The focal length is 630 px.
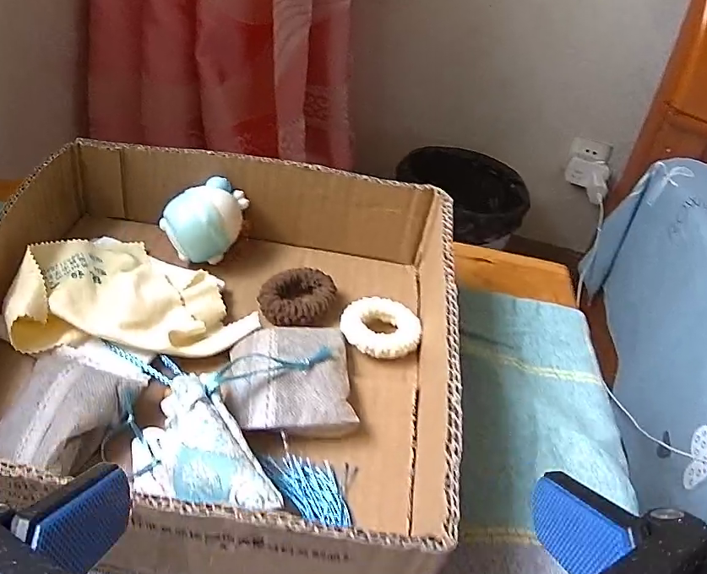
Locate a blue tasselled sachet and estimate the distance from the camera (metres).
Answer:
(208, 467), 0.259 metres

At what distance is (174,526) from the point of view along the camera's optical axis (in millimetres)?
213

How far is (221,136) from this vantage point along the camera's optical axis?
2.771ft

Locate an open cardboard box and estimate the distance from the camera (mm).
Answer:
[269, 559], 224 mm

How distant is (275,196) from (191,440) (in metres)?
0.198

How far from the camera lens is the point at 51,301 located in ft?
1.045

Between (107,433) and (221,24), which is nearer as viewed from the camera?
(107,433)

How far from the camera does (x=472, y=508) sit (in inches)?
12.42

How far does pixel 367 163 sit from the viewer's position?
132.1 centimetres

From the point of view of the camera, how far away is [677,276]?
2.930 ft

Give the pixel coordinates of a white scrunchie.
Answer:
[379,327]

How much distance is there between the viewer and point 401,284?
1.399ft

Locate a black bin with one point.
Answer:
[464, 199]

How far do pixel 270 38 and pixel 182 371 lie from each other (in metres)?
0.615

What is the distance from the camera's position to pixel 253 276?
1.341 ft

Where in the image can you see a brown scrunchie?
[297,295]

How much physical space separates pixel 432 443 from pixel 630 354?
0.817 meters

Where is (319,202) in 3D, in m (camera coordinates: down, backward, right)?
(-0.057, -0.417, -0.022)

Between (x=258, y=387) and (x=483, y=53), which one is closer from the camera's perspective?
(x=258, y=387)

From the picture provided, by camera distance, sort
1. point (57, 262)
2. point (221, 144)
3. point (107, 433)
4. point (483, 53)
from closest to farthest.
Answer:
point (107, 433) < point (57, 262) < point (221, 144) < point (483, 53)

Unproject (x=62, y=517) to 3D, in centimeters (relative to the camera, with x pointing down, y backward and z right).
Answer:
(3.9, -9.4, -5.0)

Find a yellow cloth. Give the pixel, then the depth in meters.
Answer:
(100, 302), 0.338 meters

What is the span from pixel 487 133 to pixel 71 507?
127.0 cm
